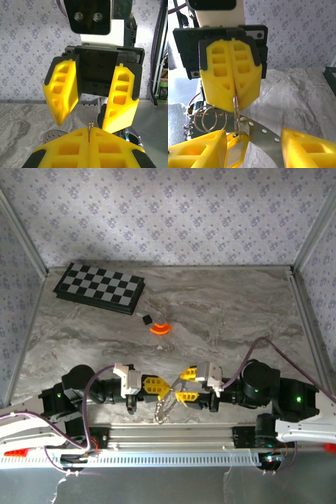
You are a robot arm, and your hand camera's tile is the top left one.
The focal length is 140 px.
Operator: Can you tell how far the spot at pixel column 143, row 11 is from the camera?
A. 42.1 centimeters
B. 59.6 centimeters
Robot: B.
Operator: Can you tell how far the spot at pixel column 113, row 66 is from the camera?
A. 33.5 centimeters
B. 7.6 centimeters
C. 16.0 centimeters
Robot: C.
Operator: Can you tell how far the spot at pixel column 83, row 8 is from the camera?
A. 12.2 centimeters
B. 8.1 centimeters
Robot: A.
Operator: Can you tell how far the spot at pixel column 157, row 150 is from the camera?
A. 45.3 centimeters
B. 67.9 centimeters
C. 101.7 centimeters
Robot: A.
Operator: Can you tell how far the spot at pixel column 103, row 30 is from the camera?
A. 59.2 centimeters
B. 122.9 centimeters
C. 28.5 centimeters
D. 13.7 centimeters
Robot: D.
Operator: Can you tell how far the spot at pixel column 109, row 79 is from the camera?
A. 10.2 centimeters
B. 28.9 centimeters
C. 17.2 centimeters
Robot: C.
